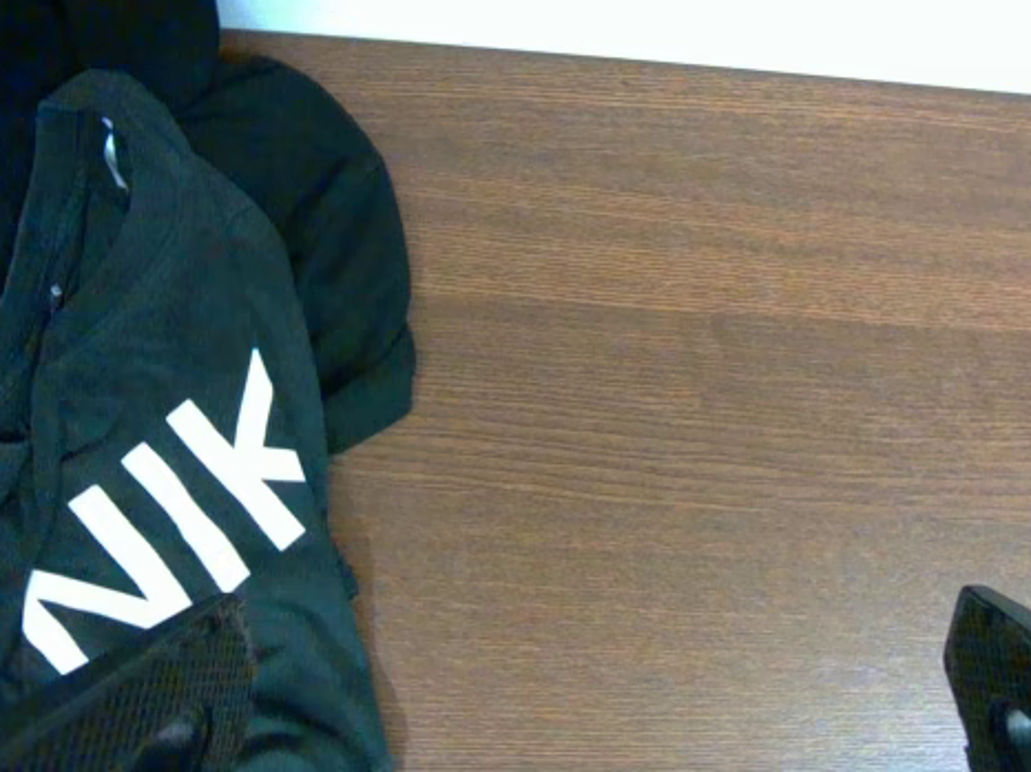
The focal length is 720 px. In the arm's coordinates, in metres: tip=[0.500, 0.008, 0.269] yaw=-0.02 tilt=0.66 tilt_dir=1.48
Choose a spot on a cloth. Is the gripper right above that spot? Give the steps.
Cloth: at (113, 452)
Where the gripper would land: (572, 551)
Error right in the image ≈ -0.220 m
Error up in the image ≈ 0.045 m
Image right, in the arm's axes = (cos(yaw), sin(yaw)) = (cos(-0.02), sin(-0.02)) = (1.000, -0.020)
Image up, in the arm's axes = (-sin(yaw), cos(yaw)) = (0.020, 1.000)
Move = error right * image right + error up * image up = -0.220 * (1.000, -0.020) + 0.045 * (0.020, 1.000) = (-0.219, 0.049) m
Target = tip + move = (0.500, 0.008) + (-0.219, 0.049) = (0.281, 0.057) m
Distance to move = sqrt((-0.219)^2 + 0.049^2) = 0.224 m
Lined up (within 0.02 m)? 0.224 >= 0.02, so no
